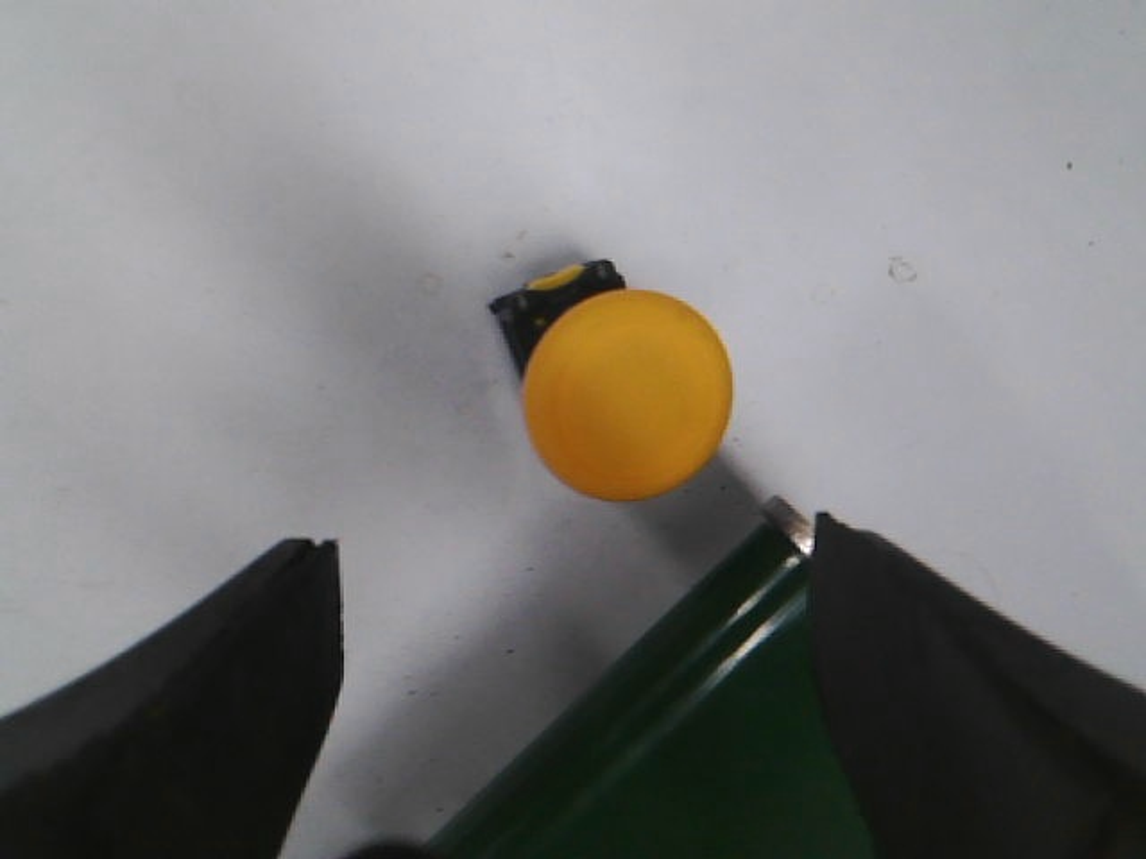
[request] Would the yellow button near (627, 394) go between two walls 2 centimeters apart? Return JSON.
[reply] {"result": false}
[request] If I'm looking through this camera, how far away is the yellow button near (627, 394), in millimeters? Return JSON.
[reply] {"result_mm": 157}
